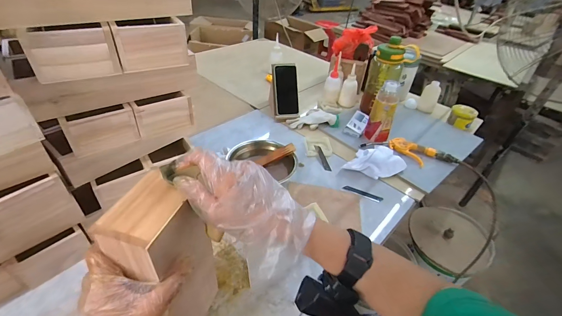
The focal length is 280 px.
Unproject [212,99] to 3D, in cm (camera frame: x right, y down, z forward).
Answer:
(-24.9, -21.2, 101.5)

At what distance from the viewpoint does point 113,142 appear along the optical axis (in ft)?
1.58

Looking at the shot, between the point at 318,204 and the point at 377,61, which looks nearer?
the point at 318,204

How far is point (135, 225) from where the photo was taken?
0.875 feet

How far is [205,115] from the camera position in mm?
929

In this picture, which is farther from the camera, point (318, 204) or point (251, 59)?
point (251, 59)

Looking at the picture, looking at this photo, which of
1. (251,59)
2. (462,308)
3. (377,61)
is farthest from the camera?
(251,59)

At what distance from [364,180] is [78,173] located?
25.29 inches

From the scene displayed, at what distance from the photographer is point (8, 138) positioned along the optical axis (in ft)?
1.17

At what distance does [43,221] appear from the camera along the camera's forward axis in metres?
0.45

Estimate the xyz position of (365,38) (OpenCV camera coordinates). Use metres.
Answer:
(0.334, -0.471, 1.098)

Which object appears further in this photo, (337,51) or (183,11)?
(337,51)

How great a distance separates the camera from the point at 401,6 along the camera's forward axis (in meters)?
1.86

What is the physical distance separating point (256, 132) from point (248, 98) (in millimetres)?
253

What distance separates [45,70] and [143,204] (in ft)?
0.84

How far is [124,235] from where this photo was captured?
0.846 feet

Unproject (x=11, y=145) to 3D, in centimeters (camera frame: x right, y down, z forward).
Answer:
(-35.0, -1.6, 36.2)

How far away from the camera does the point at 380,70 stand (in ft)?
3.19

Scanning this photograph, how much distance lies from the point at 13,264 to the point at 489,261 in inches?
54.98

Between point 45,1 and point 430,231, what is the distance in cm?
138.0

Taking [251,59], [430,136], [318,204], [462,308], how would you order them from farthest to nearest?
[251,59] > [430,136] > [318,204] > [462,308]

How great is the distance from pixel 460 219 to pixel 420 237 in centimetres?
22.7

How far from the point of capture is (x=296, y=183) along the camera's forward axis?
71.1cm
